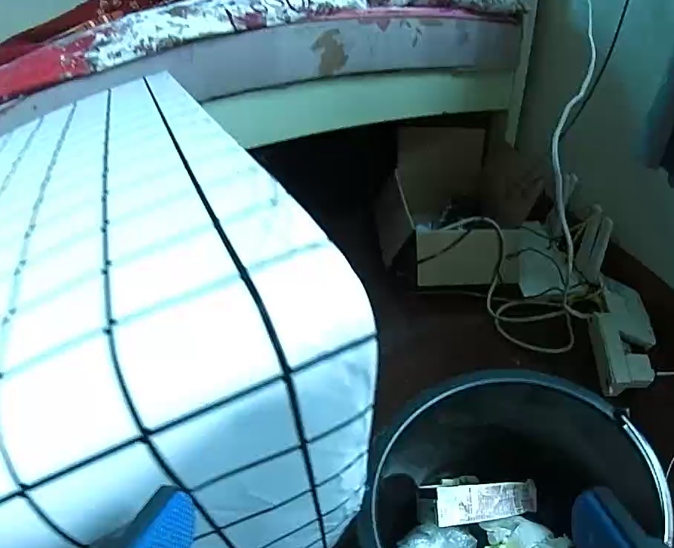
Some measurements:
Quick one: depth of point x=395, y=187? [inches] 36.3 in
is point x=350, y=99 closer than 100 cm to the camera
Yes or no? yes
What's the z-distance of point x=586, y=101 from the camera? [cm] 77.1 cm
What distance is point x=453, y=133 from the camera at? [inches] 36.4 in
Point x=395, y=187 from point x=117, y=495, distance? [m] 0.861 m
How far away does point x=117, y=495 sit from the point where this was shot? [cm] 11.7 cm
